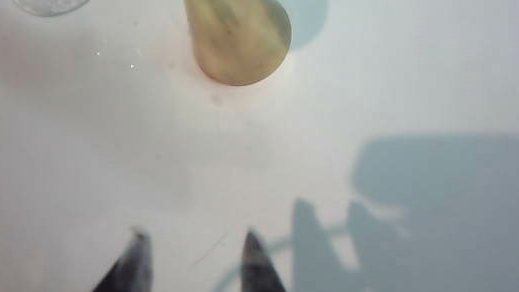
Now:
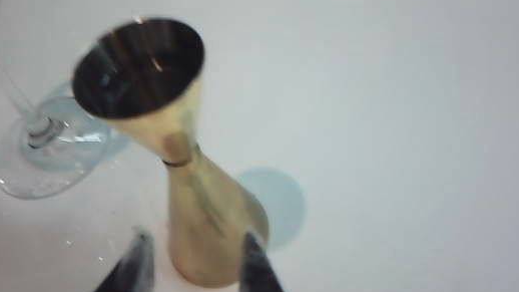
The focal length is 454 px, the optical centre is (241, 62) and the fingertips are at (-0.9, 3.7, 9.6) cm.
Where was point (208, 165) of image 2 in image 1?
out of view
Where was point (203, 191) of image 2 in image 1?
[221, 6]
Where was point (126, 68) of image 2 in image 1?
out of view
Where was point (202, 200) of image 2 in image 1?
[221, 15]
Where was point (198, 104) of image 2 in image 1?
out of view
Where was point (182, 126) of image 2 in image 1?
out of view
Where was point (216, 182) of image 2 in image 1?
out of view
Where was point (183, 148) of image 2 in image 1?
out of view
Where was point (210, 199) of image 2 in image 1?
[229, 12]
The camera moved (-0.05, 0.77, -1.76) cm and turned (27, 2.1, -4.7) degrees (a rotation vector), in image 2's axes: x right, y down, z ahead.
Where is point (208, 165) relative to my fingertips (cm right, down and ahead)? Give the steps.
In image 1: out of view, so can't triangulate
Depth by eye: about 19.1 cm
Right of the camera = (x - centre x) * depth / focal length = (208 - 241) * 19.1 / 454 = -1.4 cm
Down from the camera = (y - centre y) * depth / focal length = (165 - 62) * 19.1 / 454 = 4.3 cm
Offset = (right, down, depth) - fingertips = (-1.4, 4.3, 19.1) - (-0.9, 3.7, 9.6) = (-0.5, 0.6, 9.5) cm
Between the fingers? no
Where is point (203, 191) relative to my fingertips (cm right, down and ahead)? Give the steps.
In image 1: (221, 6)
Lens distortion: small
Corrected for the turn = (221, 6) rotated by (-27, -2.1, 4.7) degrees = (198, 225)
Disparity in y = 225 - 191 = 34 px
Pixels from centre = 225 - 62 = 163 px
Depth = (focal length * move down - pixels from centre * move ahead) / disparity = (454 * 0.77 - 163 * (-1.76)) / 34 = (349.58 - (-286.88)) / 34 = 636.46 / 34 = 18.7 cm
Right of the camera = (x - centre x) * depth / focal length = (203 - 241) * 18.7 / 454 = -1.6 cm
Down from the camera = (y - centre y) * depth / focal length = (191 - 62) * 18.7 / 454 = 5.3 cm
Offset = (right, down, depth) - fingertips = (-1.6, 5.3, 18.7) - (-0.9, 3.7, 9.6) = (-0.7, 1.6, 9.1) cm
Between the fingers? no
